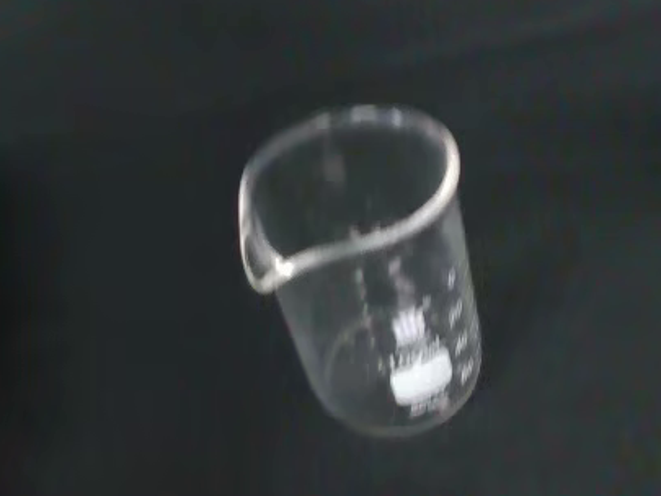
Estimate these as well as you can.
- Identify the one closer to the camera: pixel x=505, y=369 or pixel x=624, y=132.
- Pixel x=505, y=369 is the nearer one.
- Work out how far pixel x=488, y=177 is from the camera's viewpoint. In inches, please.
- It's 13.2 in away.
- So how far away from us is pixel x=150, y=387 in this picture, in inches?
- That's 11.9 in.
